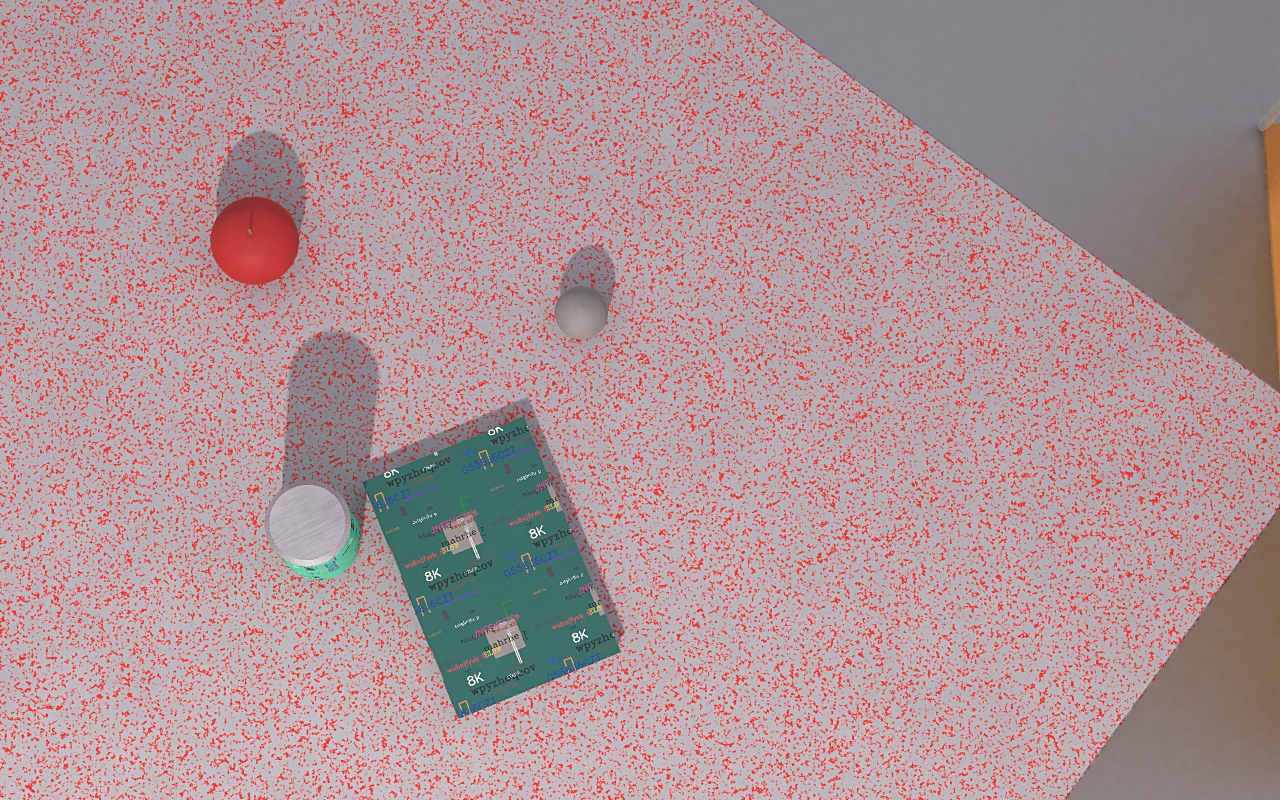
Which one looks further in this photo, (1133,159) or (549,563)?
(1133,159)

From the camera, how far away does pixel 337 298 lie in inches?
110.34

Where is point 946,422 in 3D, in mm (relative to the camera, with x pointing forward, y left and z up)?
(2793, -246, -18)

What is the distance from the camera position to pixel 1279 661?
12.165ft

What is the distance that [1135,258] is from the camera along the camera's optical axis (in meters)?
3.770

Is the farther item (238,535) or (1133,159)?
(1133,159)

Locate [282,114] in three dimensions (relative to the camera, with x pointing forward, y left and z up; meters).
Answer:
(2.824, 0.290, 0.232)

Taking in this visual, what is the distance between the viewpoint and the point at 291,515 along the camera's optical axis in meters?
2.654

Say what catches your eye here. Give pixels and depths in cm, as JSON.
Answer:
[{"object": "ball", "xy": [581, 312], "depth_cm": 276.0}]

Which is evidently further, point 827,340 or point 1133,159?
point 1133,159

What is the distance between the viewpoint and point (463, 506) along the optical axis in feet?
9.063

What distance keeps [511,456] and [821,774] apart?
0.352 metres

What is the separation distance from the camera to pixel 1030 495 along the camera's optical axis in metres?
2.785

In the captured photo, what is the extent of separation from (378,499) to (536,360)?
0.558 ft

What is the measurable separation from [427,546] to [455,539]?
0.075 feet

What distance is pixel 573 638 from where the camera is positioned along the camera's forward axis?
9.016 ft

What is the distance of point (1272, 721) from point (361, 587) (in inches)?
51.33

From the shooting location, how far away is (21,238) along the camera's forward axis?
2807 millimetres
